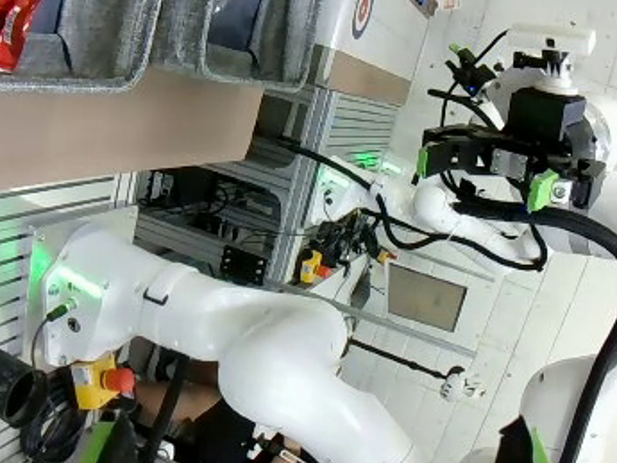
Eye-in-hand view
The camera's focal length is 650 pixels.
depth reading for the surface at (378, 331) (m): 3.48
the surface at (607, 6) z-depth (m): 2.92
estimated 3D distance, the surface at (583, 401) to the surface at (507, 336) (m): 2.89
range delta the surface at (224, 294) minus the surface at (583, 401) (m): 0.21
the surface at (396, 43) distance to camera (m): 2.35
